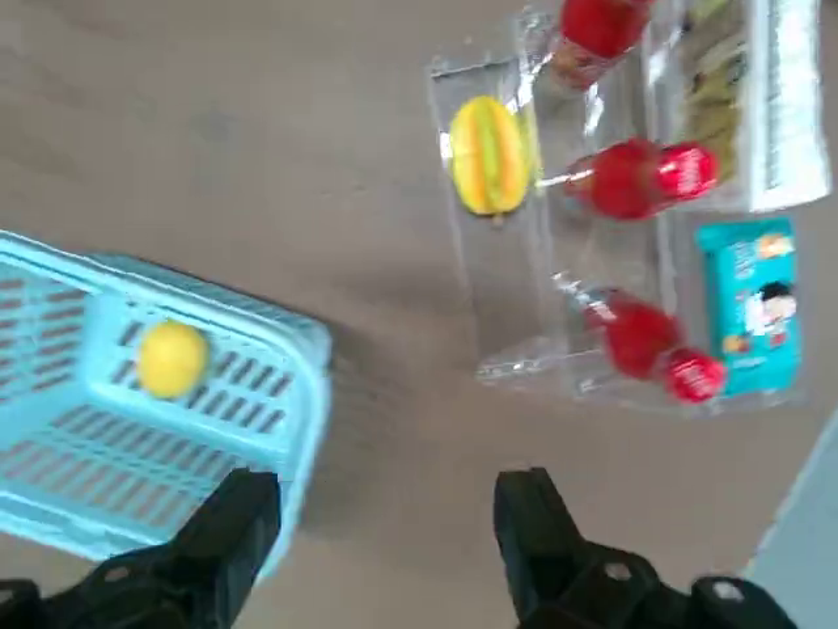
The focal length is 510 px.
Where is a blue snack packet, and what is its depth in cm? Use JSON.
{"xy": [749, 256], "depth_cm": 32.3}
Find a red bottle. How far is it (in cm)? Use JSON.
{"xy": [597, 29], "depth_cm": 28.9}
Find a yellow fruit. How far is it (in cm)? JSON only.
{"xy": [173, 347], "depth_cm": 50.0}
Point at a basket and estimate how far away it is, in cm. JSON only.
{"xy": [109, 464], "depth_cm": 48.2}
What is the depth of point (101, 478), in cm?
46.2
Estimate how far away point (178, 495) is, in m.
0.474
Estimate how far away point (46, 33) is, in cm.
49.7
